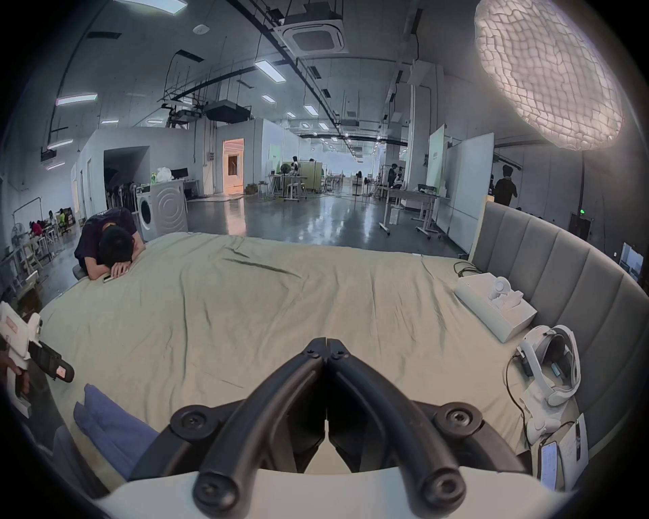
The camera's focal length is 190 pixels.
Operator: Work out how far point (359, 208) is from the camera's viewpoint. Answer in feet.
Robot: 16.0 ft
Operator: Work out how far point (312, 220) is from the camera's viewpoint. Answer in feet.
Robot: 11.7 ft
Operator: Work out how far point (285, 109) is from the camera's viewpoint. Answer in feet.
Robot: 19.5 ft
